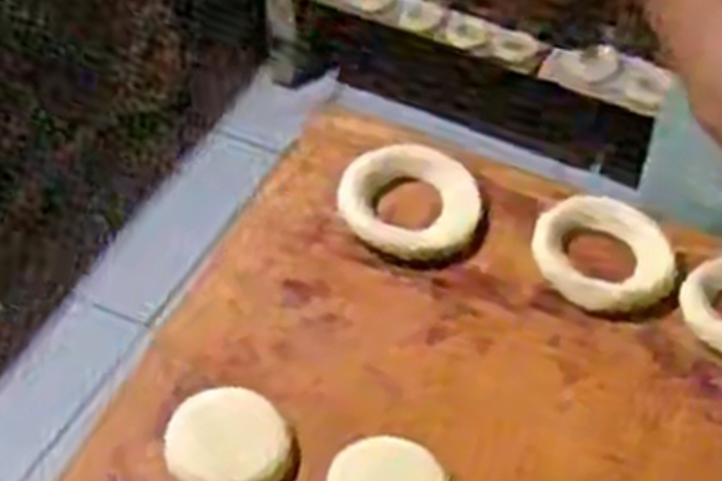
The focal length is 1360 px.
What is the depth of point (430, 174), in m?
0.76
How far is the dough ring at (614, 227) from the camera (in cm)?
75.4
